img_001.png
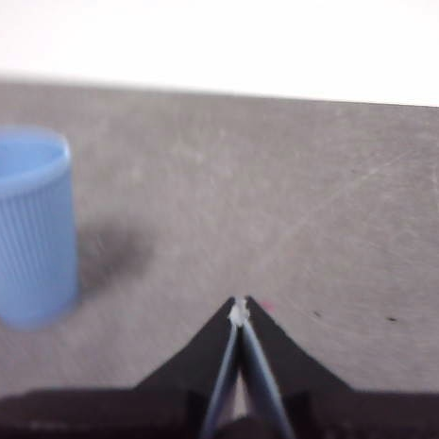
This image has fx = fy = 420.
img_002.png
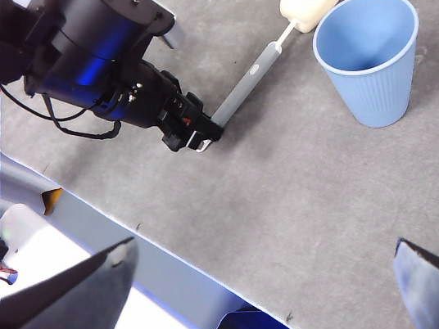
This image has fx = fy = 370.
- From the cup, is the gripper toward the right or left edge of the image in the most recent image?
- left
